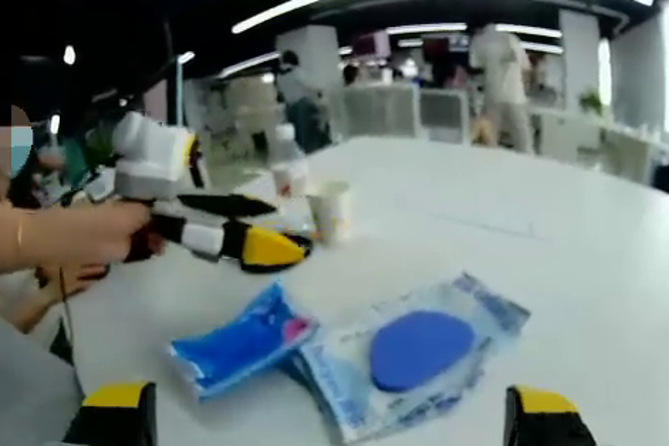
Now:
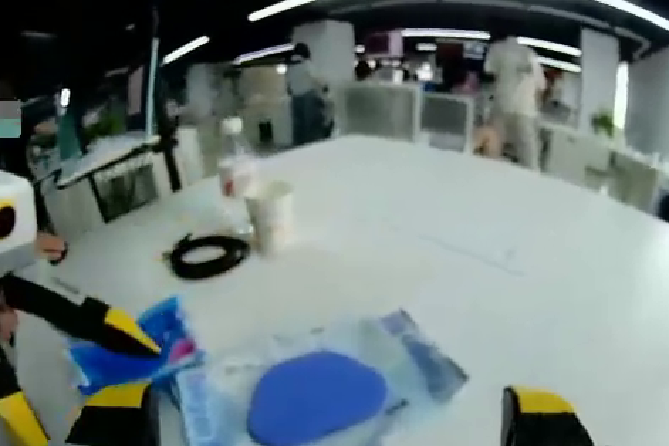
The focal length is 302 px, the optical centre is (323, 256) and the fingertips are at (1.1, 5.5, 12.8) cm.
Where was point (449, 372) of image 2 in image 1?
[514, 313]
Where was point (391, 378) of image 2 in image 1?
[474, 323]
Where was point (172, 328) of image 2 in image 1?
[277, 313]
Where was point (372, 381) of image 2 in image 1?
[461, 327]
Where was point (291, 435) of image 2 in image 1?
[413, 378]
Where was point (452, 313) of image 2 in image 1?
[501, 274]
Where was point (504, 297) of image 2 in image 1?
[537, 259]
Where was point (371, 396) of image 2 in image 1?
[464, 338]
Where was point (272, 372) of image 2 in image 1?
[379, 335]
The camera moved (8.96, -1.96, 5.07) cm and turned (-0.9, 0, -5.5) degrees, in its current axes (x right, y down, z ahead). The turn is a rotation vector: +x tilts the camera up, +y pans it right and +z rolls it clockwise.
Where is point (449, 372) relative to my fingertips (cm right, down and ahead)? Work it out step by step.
Same point in image 1: (514, 313)
Lens distortion: too large to triangulate
Depth by eye ≈ 20.5 cm
Right of the camera ≈ 9.6 cm
Down from the camera ≈ 8.9 cm
From the fingertips = (right, down, depth) - fingertips = (9.6, 8.9, 20.5) - (1.1, 5.5, 12.8) = (8.5, 3.4, 7.7) cm
Would the fingertips close on that exact spot? no
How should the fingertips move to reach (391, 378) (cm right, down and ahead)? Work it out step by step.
Same point in image 1: (474, 323)
Lens distortion: too large to triangulate
Depth by eye ≈ 22.0 cm
Right of the camera ≈ 5.3 cm
Down from the camera ≈ 9.6 cm
From the fingertips = (right, down, depth) - fingertips = (5.3, 9.6, 22.0) - (1.1, 5.5, 12.8) = (4.2, 4.1, 9.2) cm
Would the fingertips close on that exact spot? no
